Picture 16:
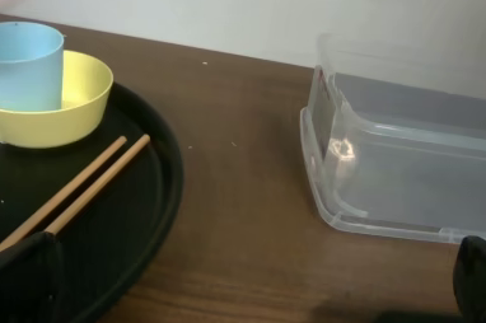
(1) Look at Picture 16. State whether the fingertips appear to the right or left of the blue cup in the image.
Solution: right
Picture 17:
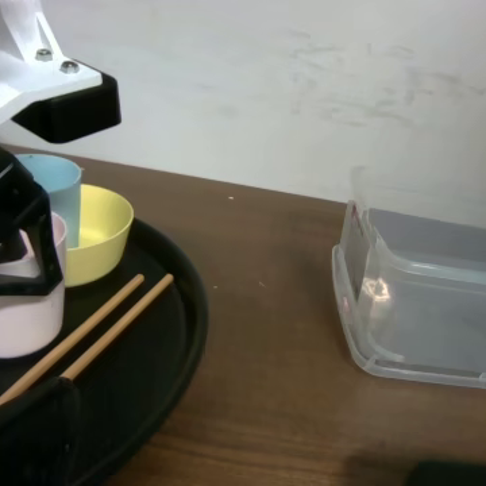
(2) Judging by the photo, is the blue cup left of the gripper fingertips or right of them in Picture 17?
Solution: left
